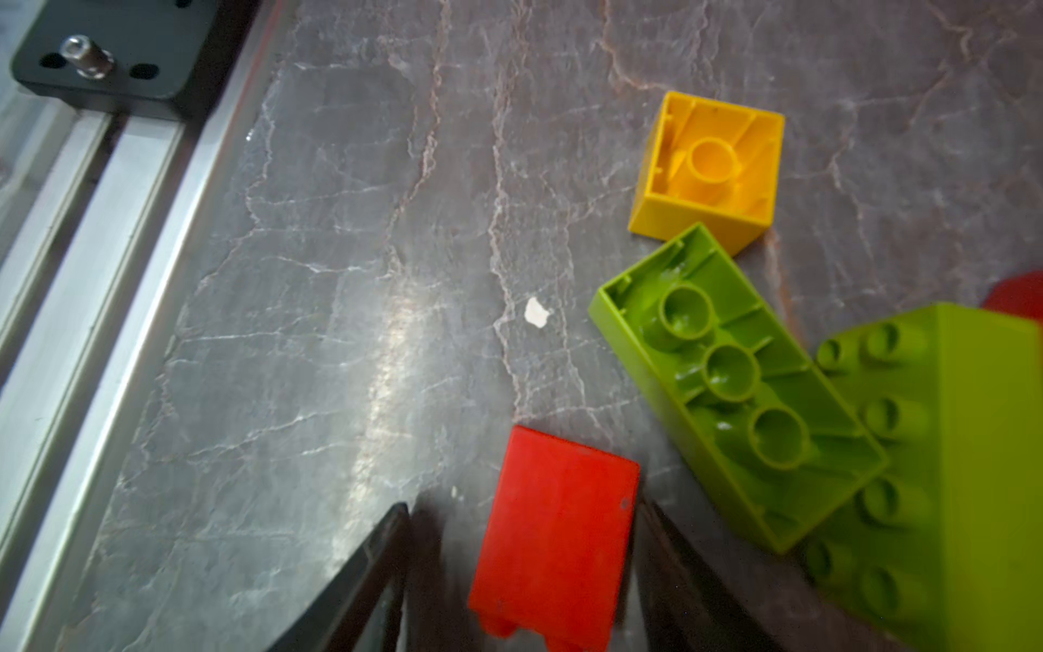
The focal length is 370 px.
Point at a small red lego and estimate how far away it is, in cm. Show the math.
Location: (555, 537)
Edges: (487, 526), (624, 561)
Apparent size = √((624 − 487)² + (561 − 526)²) = 141 px
Physical size ≈ 3.2 cm
Depth = focal length × physical size ÷ apparent size = 370 × 3.2 ÷ 141 = 8.4 cm
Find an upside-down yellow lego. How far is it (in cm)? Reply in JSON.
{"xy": [710, 169], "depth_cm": 10.3}
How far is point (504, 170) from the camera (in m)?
0.126
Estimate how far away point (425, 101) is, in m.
0.134
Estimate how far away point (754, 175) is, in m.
0.100
